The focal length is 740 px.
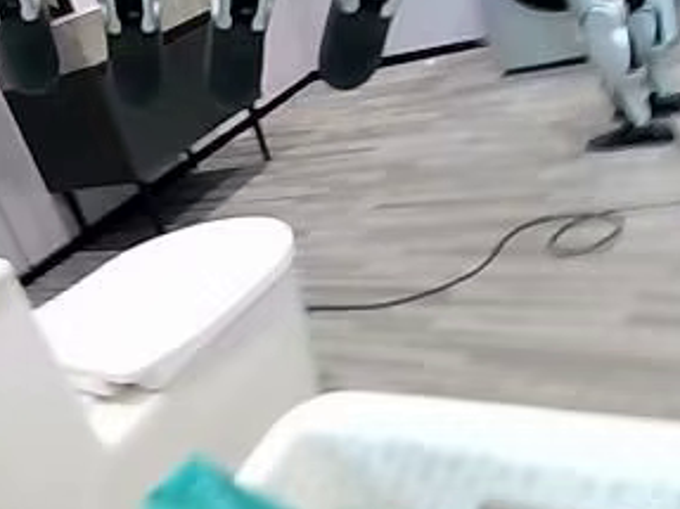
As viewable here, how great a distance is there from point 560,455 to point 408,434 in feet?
0.227

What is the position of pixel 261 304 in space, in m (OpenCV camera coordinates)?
(-0.111, 0.071, 1.074)

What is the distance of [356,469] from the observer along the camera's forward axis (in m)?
0.425

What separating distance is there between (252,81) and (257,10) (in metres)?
0.029

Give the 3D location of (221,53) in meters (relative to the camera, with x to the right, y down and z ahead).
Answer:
(-0.032, -0.056, 0.205)

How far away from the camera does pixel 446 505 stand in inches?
16.13

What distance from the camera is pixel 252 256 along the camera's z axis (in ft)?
3.721

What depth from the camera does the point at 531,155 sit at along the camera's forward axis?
94.72 inches

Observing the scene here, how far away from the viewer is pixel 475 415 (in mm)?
408

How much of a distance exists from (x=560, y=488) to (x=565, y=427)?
27 mm

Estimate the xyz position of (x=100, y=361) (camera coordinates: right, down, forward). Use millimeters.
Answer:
(-313, 144, 963)

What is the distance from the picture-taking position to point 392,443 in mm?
413

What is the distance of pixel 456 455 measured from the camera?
0.400 meters

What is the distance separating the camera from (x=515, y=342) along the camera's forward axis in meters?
1.688

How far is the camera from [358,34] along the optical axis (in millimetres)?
186
